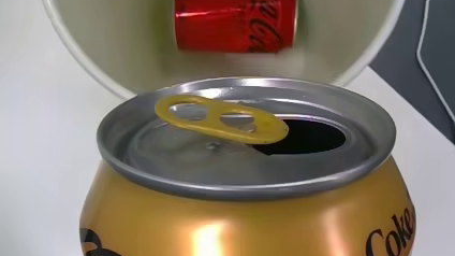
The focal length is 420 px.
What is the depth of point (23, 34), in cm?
45.4
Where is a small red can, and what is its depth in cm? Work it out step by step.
Position in the image: (199, 16)
Edges: (174, 17), (296, 17)
Apparent size = 296 - 174 = 122 px
Physical size: about 11.5 cm
Depth = focal length * physical size / apparent size = 420 * 11.5 / 122 = 39.6 cm
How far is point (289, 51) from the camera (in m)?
0.437
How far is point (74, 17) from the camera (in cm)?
24.9
